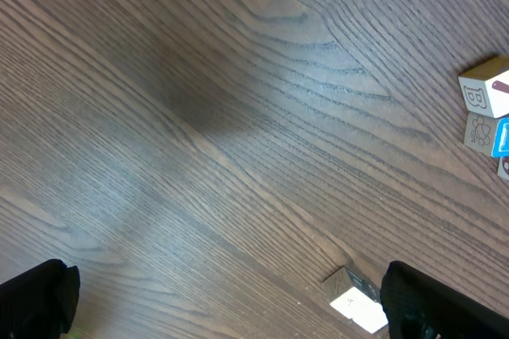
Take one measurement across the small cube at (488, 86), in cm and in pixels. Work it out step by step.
Physical span ≈ 4.0 cm
Endpoints: (488, 61), (488, 116)
Apparent span = 116 - 61 = 55 px
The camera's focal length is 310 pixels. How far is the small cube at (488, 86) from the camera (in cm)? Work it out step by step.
Distance from the camera = focal length × physical span / apparent span = 310 × 4.0 / 55 = 22.5 cm
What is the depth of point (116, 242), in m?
0.310
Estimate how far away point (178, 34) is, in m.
0.232
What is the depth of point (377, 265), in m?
0.306
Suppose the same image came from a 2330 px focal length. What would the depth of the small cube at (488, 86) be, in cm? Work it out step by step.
Distance from the camera = focal length × physical span / apparent span = 2330 × 4.0 / 55 = 169.5 cm
